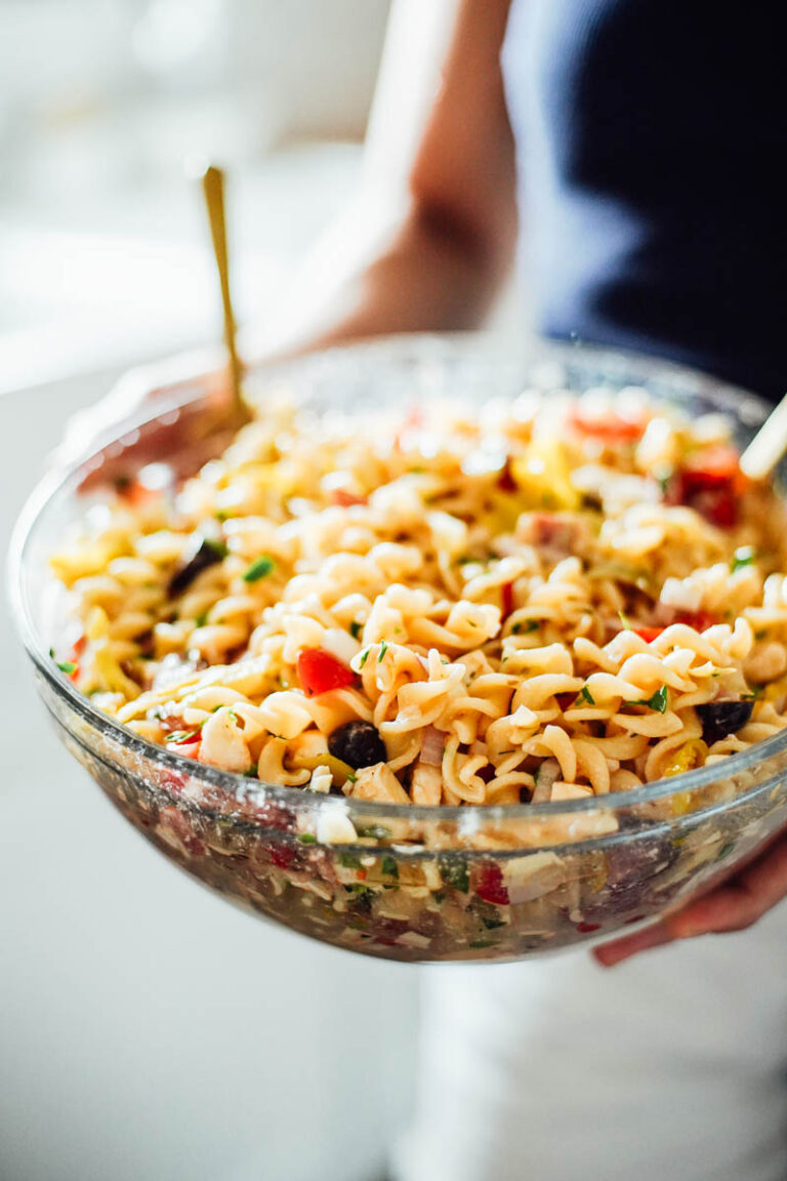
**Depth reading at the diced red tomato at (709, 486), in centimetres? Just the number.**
63.7

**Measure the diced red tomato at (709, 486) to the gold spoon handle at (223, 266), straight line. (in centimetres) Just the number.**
21.0

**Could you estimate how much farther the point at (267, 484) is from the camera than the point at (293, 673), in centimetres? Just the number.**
9.9

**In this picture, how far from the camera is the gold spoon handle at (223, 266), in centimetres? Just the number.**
63.9

